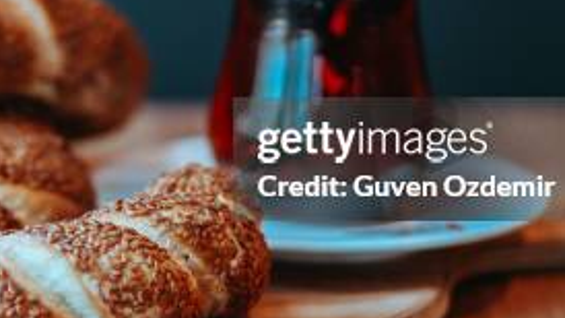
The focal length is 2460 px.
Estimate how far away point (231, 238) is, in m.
0.573
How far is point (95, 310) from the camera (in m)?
0.548
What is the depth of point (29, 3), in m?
0.659
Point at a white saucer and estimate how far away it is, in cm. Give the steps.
Position in the image: (333, 236)
Opposite edges: (97, 182), (535, 219)
Apparent size = √((535 − 97)² + (219 − 182)²) = 440 px
Physical size ≈ 11.0 cm
Depth = focal length × physical size / apparent size = 2460 × 11.0 / 440 = 61.5 cm
